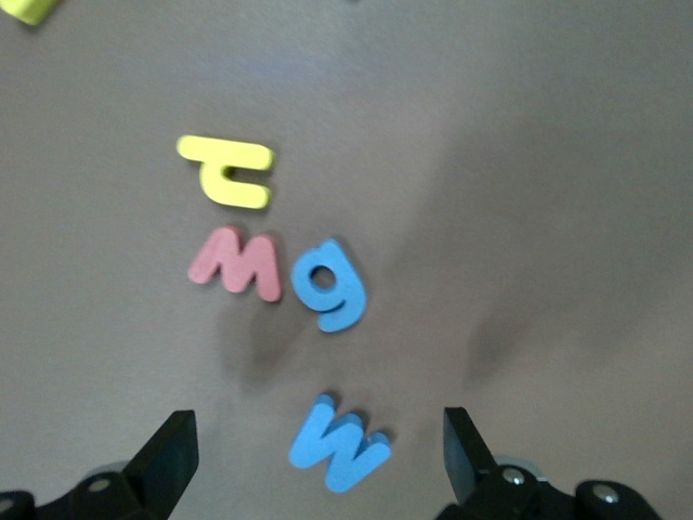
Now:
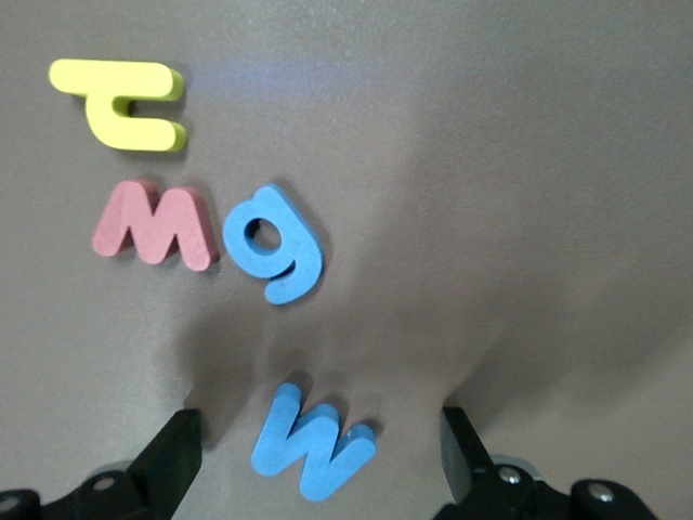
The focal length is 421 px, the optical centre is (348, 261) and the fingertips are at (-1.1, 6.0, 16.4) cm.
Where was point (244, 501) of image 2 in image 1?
[277, 489]
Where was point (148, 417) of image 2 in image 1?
[207, 417]
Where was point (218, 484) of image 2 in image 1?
[256, 474]
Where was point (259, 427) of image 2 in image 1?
[298, 429]
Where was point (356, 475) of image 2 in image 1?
[373, 472]
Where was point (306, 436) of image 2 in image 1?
[335, 438]
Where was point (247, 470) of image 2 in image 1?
[284, 463]
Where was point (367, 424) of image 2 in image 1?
[385, 431]
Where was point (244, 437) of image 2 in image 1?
[284, 436]
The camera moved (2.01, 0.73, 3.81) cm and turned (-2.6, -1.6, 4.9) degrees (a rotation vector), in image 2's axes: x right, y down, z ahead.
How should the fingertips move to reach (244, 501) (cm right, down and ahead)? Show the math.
Match in image 1: (277, 489)
Lens distortion: small
Corrected for the turn = (277, 489) rotated by (2.6, 1.6, -4.9) degrees = (309, 469)
Disparity in x = 309 - 244 = 65 px
Pixels from centre = 309 - 348 = -39 px
Depth = (focal length * move right - pixels from centre * move ahead) / disparity = (421 * 2.01 - (-39) * 3.81) / 65 = (846.21 - (-148.59)) / 65 = 994.8 / 65 = 15.3 cm
Right of the camera = (x - centre x) * depth / focal length = (244 - 348) * 15.3 / 421 = -3.8 cm
Down from the camera = (y - centre y) * depth / focal length = (501 - 261) * 15.3 / 421 = 8.7 cm
Offset = (right, down, depth) - fingertips = (-3.8, 8.7, 15.3) - (-1.1, 6.0, 16.4) = (-2.7, 2.7, -1.1) cm
If I closed now, would that point be between the fingertips? no
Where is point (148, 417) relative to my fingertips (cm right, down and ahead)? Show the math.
Match in image 1: (207, 417)
Lens distortion: small
Corrected for the turn = (207, 417) rotated by (2.6, 1.6, -4.9) degrees = (235, 405)
Disparity in x = 235 - 148 = 87 px
Pixels from centre = 235 - 348 = -113 px
Depth = (focal length * move right - pixels from centre * move ahead) / disparity = (421 * 2.01 - (-113) * 3.81) / 87 = (846.21 - (-430.53)) / 87 = 1276.74 / 87 = 14.7 cm
Right of the camera = (x - centre x) * depth / focal length = (148 - 348) * 14.7 / 421 = -7.0 cm
Down from the camera = (y - centre y) * depth / focal length = (417 - 261) * 14.7 / 421 = 5.4 cm
Offset = (right, down, depth) - fingertips = (-7.0, 5.4, 14.7) - (-1.1, 6.0, 16.4) = (-5.9, -0.6, -1.7) cm
If I closed now, would that point be between the fingertips? no
